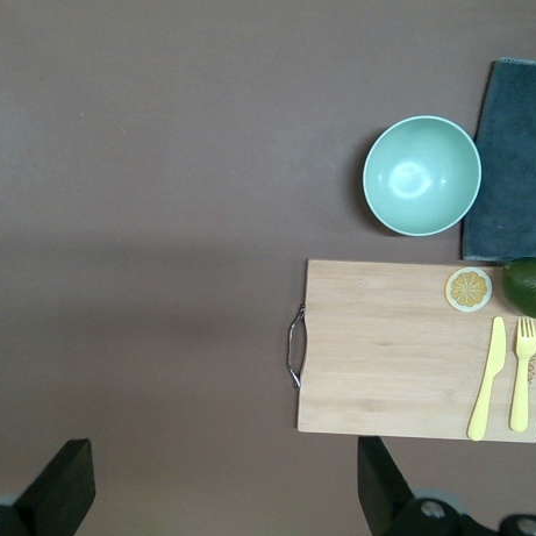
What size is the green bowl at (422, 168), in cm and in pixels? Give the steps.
True size: about 13.5 cm
Edge pixels: (422, 116), (422, 235)
Size in the image = 235 - 116 = 119 px
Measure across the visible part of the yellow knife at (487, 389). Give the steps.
True size: about 16.5 cm
Edge pixels: (475, 440), (503, 322)
Size in the image = sqrt((503 - 475)^2 + (440 - 322)^2) = 121 px
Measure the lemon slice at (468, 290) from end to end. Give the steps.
True size: about 5.9 cm
Edge pixels: (445, 290), (492, 290)
Size in the image = 492 - 445 = 47 px
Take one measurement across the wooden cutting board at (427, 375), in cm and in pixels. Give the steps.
True size: about 23.4 cm
Edge pixels: (425, 436), (433, 265)
Size in the image = sqrt((433 - 425)^2 + (436 - 265)^2) = 171 px
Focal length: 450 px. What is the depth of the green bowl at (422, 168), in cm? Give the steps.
Distance from the camera = focal length * true size / size in the image = 450 * 13.5 / 119 = 51.1 cm
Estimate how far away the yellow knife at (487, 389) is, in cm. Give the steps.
Distance from the camera = focal length * true size / size in the image = 450 * 16.5 / 121 = 61.4 cm
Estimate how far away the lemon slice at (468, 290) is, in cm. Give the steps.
Distance from the camera = focal length * true size / size in the image = 450 * 5.9 / 47 = 56.5 cm
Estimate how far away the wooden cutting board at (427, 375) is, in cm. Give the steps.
Distance from the camera = focal length * true size / size in the image = 450 * 23.4 / 171 = 61.6 cm
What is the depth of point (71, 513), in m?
0.131
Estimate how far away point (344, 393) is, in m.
0.601
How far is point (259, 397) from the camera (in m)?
0.613
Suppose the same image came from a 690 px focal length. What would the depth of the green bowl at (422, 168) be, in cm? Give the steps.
Distance from the camera = focal length * true size / size in the image = 690 * 13.5 / 119 = 78.3 cm
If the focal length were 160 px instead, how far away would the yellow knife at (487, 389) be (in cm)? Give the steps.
Distance from the camera = focal length * true size / size in the image = 160 * 16.5 / 121 = 21.8 cm
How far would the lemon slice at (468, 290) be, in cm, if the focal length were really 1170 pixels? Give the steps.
Distance from the camera = focal length * true size / size in the image = 1170 * 5.9 / 47 = 146.9 cm
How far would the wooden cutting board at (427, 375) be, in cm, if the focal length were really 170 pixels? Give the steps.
Distance from the camera = focal length * true size / size in the image = 170 * 23.4 / 171 = 23.3 cm
